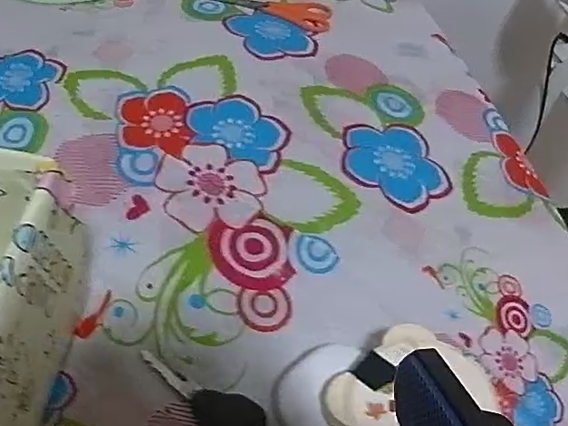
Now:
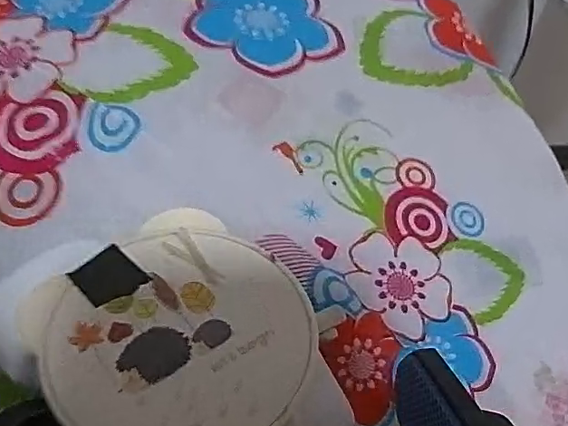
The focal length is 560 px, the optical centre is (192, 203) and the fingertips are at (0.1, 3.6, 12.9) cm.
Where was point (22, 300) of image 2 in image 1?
[319, 390]
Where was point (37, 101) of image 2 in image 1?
[248, 227]
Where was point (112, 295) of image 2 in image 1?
[383, 382]
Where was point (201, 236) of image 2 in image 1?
[422, 341]
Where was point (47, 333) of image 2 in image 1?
[349, 411]
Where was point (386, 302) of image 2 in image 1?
[503, 372]
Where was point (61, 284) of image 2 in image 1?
[346, 378]
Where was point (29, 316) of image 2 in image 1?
[332, 402]
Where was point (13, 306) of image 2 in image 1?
[311, 395]
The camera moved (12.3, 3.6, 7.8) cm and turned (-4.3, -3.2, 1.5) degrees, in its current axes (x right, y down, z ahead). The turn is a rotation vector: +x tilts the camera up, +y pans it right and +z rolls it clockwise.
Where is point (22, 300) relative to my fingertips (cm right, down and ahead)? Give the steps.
Match in image 1: (319, 390)
Lens distortion: significant, but it mostly cancels in the depth
Corrected for the turn = (319, 390) rotated by (4.3, 3.2, -1.5) degrees = (353, 343)
Disparity in x = 353 - 22 = 331 px
Pixels from centre = 353 - 192 = 161 px
Depth = (focal length * move right - pixels from centre * move ahead) / disparity = (560 * 12.3 - 161 * 7.8) / 331 = (6888 - 1255.8) / 331 = 5632.2 / 331 = 17.0 cm
Right of the camera: about -5.4 cm
Down from the camera: about 3.1 cm
Offset = (right, down, depth) - fingertips = (-5.4, 3.1, 17.0) - (0.1, 3.6, 12.9) = (-5.5, -0.5, 4.1) cm
Between the fingers? no
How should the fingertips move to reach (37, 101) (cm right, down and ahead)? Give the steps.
Match in image 1: (248, 227)
Lens distortion: small
Corrected for the turn = (248, 227) rotated by (4.3, 3.2, -1.5) degrees = (280, 183)
Disparity in x = 280 - 37 = 243 px
Pixels from centre = 280 - 192 = 88 px
Depth = (focal length * move right - pixels from centre * move ahead) / disparity = (560 * 12.3 - 88 * 7.8) / 243 = (6888 - 686.4) / 243 = 6201.6 / 243 = 25.5 cm
Right of the camera: about -7.3 cm
Down from the camera: about -4.8 cm
Offset = (right, down, depth) - fingertips = (-7.3, -4.8, 25.5) - (0.1, 3.6, 12.9) = (-7.4, -8.4, 12.6) cm
Between the fingers? no
